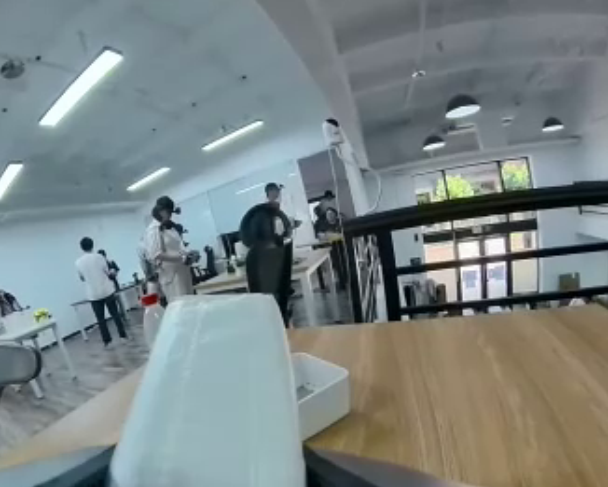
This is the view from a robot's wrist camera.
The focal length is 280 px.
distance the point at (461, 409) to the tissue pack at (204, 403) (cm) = 42.8
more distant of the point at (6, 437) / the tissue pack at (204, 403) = point at (6, 437)
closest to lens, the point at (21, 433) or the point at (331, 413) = point at (331, 413)
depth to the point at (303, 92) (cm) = 498.9
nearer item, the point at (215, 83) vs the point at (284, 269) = point at (284, 269)
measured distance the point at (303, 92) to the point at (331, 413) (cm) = 544.3
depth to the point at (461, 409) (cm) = 36.0
